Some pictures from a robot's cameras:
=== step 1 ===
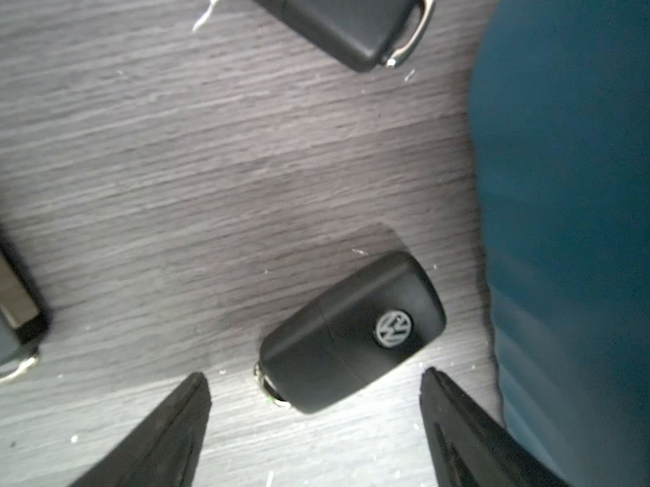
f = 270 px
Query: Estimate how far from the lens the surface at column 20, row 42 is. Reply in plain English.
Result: The depth is 69 mm.
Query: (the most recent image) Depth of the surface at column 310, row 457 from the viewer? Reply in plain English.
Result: Roughly 121 mm.
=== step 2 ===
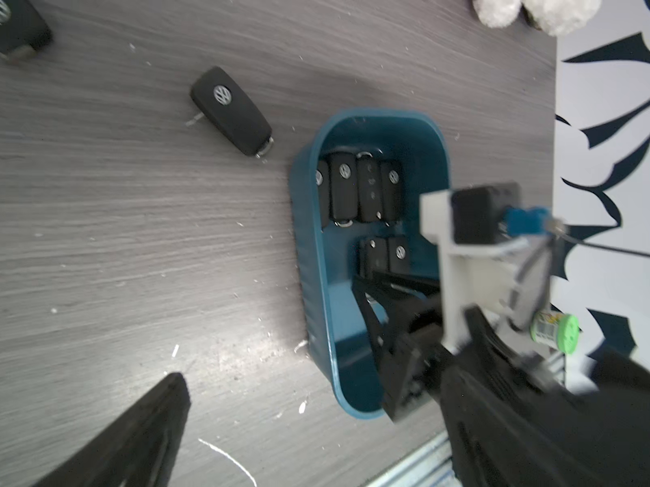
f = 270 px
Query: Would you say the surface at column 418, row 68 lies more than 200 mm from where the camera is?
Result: Yep.
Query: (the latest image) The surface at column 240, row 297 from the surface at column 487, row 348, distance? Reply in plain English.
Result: About 182 mm apart.
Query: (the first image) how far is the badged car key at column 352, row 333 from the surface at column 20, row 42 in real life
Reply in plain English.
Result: Looks like 126 mm.
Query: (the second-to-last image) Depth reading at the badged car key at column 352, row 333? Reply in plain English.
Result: About 93 mm.
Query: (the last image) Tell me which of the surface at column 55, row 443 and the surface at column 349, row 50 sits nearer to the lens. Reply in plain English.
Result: The surface at column 55, row 443 is in front.
